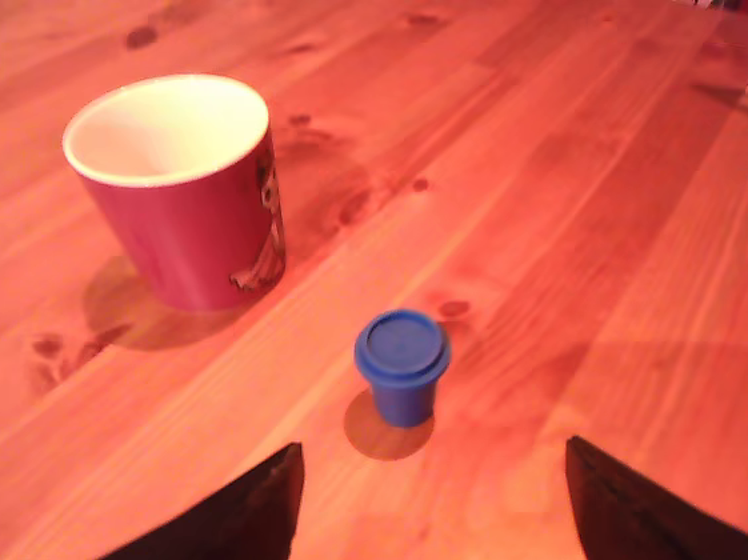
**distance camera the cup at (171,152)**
Approximately 29 cm.

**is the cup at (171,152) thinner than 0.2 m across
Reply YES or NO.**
YES

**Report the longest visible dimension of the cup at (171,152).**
I'd put the cup at (171,152) at 11 cm.

